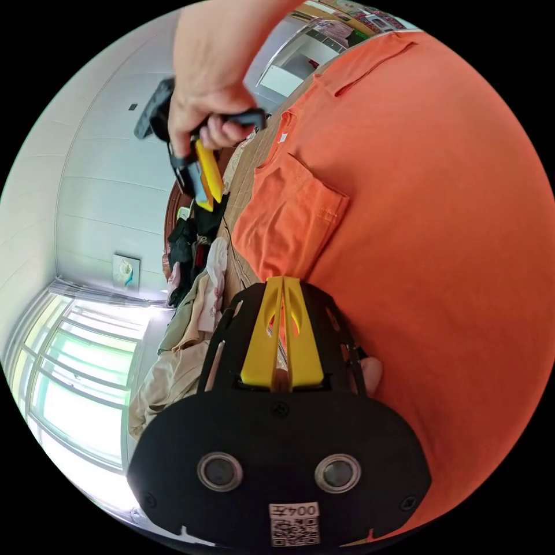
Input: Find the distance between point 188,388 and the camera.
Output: 37.5 cm
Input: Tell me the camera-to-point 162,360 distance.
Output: 40.0 cm
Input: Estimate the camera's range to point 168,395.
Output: 36.2 cm
